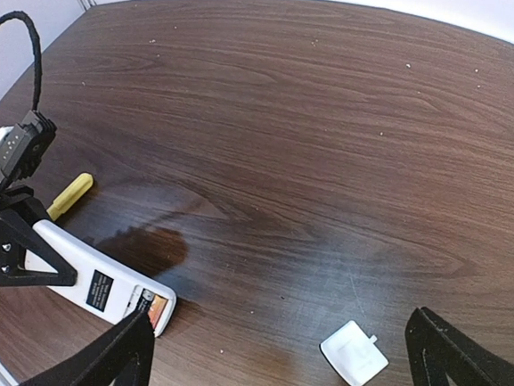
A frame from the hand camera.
If I poke the left side of the yellow handle, as seen in the image, does it move closer to the small white plastic chip at (349, 350)?
A: yes
B: no
A
Trimming the picture from its left side, which would disappear sooner: the yellow handle or the small white plastic chip at (349, 350)?
A: the small white plastic chip
B: the yellow handle
B
Suppose we store range-from-camera for the small white plastic chip at (349, 350) and the yellow handle. Which gets the minimum of the two ranges, the small white plastic chip at (349, 350) or the yellow handle?
A: the small white plastic chip
B: the yellow handle
A
Scanning upward from the bottom edge of the image, which of the small white plastic chip at (349, 350) or the yellow handle do you hit first?
A: the small white plastic chip
B: the yellow handle
A
If I tell someone to run a cable straight from the camera to one object, which needs less cable, the yellow handle or the small white plastic chip at (349, 350)?
A: the yellow handle
B: the small white plastic chip
B
